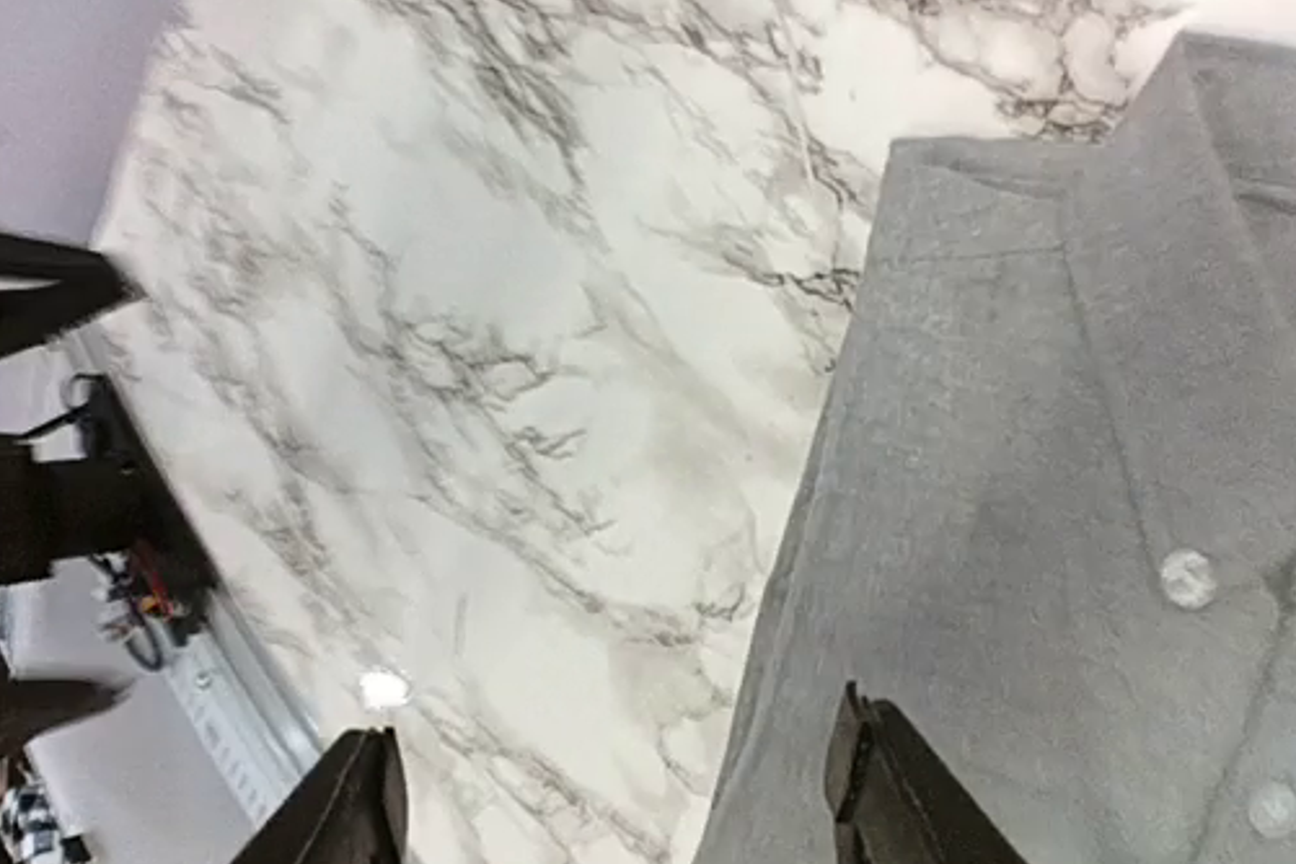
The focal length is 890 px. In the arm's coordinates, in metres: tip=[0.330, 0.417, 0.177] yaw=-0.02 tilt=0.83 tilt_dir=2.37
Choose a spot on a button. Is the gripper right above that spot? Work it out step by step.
Button: at (1186, 570)
Going straight down, the gripper lands at: (939, 563)
Offset right in the image: about 0.060 m
Offset up in the image: about 0.001 m
Image right, in the arm's axes = (cos(yaw), sin(yaw)) = (cos(-0.02), sin(-0.02)) = (1.000, -0.020)
Image up, in the arm's axes = (-sin(yaw), cos(yaw)) = (0.020, 1.000)
Move = offset right * image right + offset up * image up = 0.060 * (1.000, -0.020) + 0.001 * (0.020, 1.000) = (0.060, 0.000) m
Goal = tip + move = (0.330, 0.417) + (0.060, 0.000) = (0.390, 0.417) m
Distance to move = sqrt(0.060^2 + 0.000^2) = 0.060 m
Lined up (within 0.02 m)? 0.060 >= 0.02, so no
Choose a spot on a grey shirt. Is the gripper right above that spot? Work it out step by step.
Grey shirt: at (1111, 529)
Going straight down, the gripper lands at: (939, 563)
Offset right in the image: about 0.042 m
Offset up in the image: about 0.010 m
Image right, in the arm's axes = (cos(yaw), sin(yaw)) = (cos(-0.02), sin(-0.02)) = (1.000, -0.020)
Image up, in the arm's axes = (-sin(yaw), cos(yaw)) = (0.020, 1.000)
Move = offset right * image right + offset up * image up = 0.042 * (1.000, -0.020) + 0.010 * (0.020, 1.000) = (0.042, 0.009) m
Goal = tip + move = (0.330, 0.417) + (0.042, 0.009) = (0.372, 0.426) m
Distance to move = sqrt(0.042^2 + 0.009^2) = 0.043 m
Lined up (within 0.02 m)? 0.043 >= 0.02, so no
